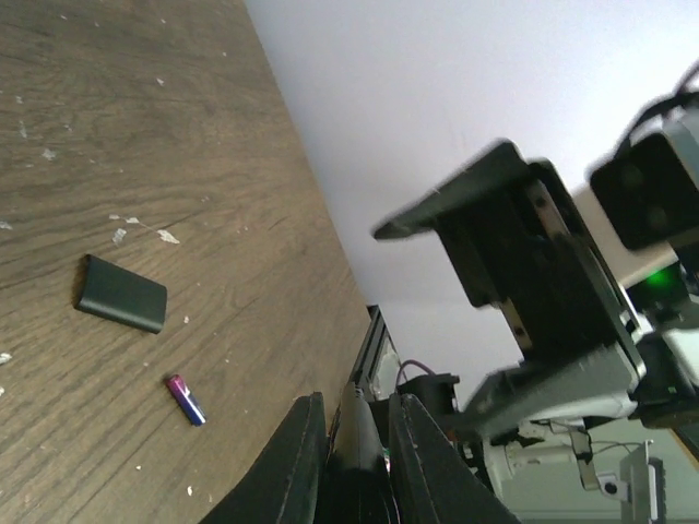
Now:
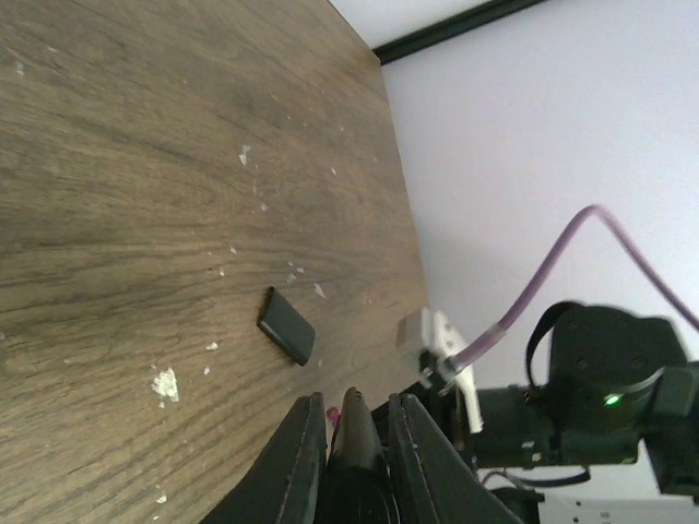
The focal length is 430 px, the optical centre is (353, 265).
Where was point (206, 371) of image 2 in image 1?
[1, 392]
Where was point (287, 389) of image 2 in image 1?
[144, 364]
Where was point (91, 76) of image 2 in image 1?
out of view
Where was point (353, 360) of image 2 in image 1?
[233, 301]
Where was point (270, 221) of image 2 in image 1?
[65, 170]
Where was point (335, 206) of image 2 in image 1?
[173, 127]
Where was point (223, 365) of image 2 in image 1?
[29, 374]
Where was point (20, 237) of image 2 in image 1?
out of view
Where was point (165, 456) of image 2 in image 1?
out of view
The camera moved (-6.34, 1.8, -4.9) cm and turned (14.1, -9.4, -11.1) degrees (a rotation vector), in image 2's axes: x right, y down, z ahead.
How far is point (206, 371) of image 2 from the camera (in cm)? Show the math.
In image 1: (1, 392)
Lens distortion: small
With the camera's turn undone = (1, 392) rotated by (-14.1, 9.4, 11.1) degrees = (57, 430)
Disparity in x = 57 - 206 = -149 px
Pixels from centre = 57 - 353 = -296 px
Depth = (focal length * move right - pixels from centre * move ahead) / disparity = (430 * (-6.34) - (-296) * (-4.9)) / (-149) = (-2726.2 - 1450.4) / (-149) = -4176.6 / (-149) = 28.0 cm
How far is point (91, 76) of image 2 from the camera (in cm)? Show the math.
In image 1: out of view, so can't triangulate
Depth: about 23.6 cm
